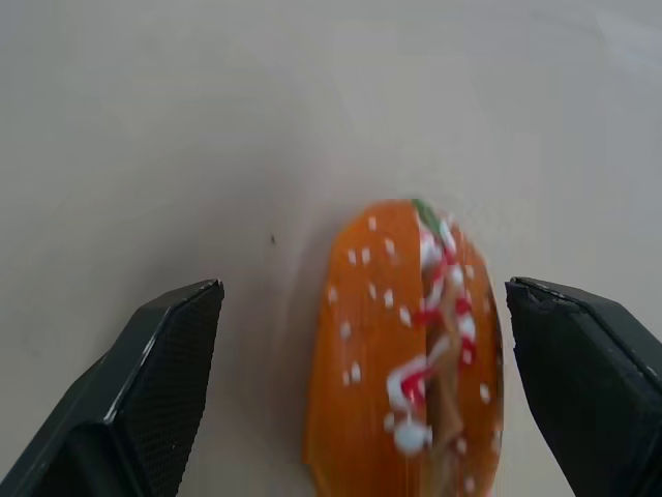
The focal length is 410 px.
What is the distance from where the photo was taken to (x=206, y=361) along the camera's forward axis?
8.7 cm

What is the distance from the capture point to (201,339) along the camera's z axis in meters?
0.09

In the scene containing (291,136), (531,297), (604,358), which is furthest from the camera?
(291,136)

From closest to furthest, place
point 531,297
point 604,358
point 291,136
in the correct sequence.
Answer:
1. point 604,358
2. point 531,297
3. point 291,136

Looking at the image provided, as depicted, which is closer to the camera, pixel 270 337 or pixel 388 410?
pixel 388 410

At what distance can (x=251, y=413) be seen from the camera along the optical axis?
0.10 meters

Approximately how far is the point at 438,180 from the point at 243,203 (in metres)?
0.08

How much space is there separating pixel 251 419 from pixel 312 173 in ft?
0.28

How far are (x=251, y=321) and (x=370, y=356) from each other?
0.139 ft

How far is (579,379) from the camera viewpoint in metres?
0.07

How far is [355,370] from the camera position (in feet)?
0.28

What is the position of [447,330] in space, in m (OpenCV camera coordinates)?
(0.026, 0.017, 0.087)

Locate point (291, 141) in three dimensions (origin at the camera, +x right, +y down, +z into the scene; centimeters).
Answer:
(-1.3, -4.0, 15.2)

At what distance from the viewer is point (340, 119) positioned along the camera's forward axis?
164mm

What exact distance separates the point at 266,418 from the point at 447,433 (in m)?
0.04

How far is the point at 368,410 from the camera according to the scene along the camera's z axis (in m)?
0.08

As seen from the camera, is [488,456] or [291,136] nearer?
[488,456]

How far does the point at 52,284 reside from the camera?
0.352ft

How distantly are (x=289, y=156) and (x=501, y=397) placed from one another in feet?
0.34

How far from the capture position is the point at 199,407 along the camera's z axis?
0.267 ft

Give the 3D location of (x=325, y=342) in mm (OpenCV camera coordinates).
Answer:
(0, 21, 91)

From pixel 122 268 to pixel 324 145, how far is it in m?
0.08
